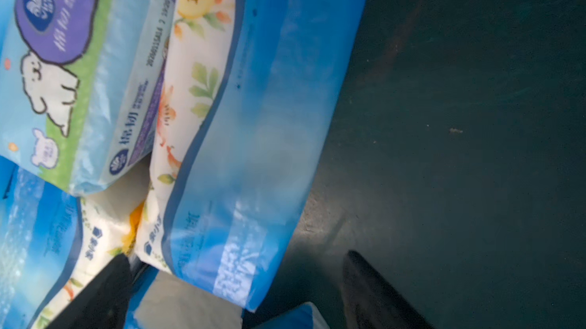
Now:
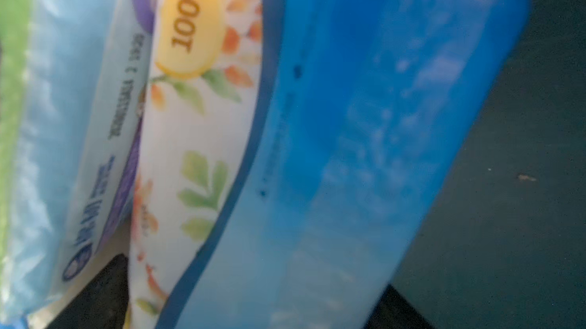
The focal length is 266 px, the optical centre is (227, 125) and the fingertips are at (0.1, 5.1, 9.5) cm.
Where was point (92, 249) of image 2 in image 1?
[128, 156]
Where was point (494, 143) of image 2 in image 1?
[428, 103]
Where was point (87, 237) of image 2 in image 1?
[126, 141]
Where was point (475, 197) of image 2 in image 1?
[419, 149]
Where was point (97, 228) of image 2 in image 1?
[133, 137]
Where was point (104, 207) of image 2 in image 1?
[139, 120]
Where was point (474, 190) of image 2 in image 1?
[417, 143]
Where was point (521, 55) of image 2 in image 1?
[440, 35]
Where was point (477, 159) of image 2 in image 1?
[417, 117]
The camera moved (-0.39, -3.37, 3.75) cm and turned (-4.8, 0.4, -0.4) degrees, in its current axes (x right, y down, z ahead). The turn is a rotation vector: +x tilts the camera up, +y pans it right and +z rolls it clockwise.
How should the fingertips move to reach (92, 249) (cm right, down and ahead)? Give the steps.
In image 1: (128, 156)
Lens distortion: small
Corrected for the turn = (128, 156) rotated by (4.8, -0.4, 0.4) degrees = (126, 133)
Parallax in y = 133 - 249 = -116 px
Pixels from centre = 133 - 125 = 8 px
Depth = (focal length * move down - pixels from centre * move ahead) / parallax = (266 * (-3.37) - 8 * 3.75) / (-116) = (-896.42 - 30) / (-116) = -926.42 / (-116) = 8.0 cm
Right of the camera: about -4.1 cm
Down from the camera: about 3.5 cm
From the fingertips = (right, down, depth) - fingertips = (-4.1, 3.5, 8.0) - (0.1, 5.1, 9.5) = (-4.2, -1.6, -1.5) cm
Would the fingertips close on that exact spot? no
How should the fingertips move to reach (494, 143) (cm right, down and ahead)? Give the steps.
In image 1: (428, 103)
Lens distortion: small
Corrected for the turn = (428, 103) rotated by (4.8, -0.4, 0.4) degrees = (427, 82)
Parallax in x = 427 - 494 = -67 px
Pixels from centre = 427 - 227 = 200 px
Depth = (focal length * move right - pixels from centre * move ahead) / parallax = (266 * (-0.39) - 200 * 3.75) / (-67) = (-103.74 - 750) / (-67) = -853.74 / (-67) = 12.7 cm
Right of the camera = (x - centre x) * depth / focal length = (494 - 227) * 12.7 / 266 = 12.7 cm
Down from the camera = (y - centre y) * depth / focal length = (143 - 125) * 12.7 / 266 = 0.9 cm
From the fingertips = (right, down, depth) - fingertips = (12.7, 0.9, 12.7) - (0.1, 5.1, 9.5) = (12.6, -4.2, 3.2) cm
Would the fingertips close on that exact spot? no
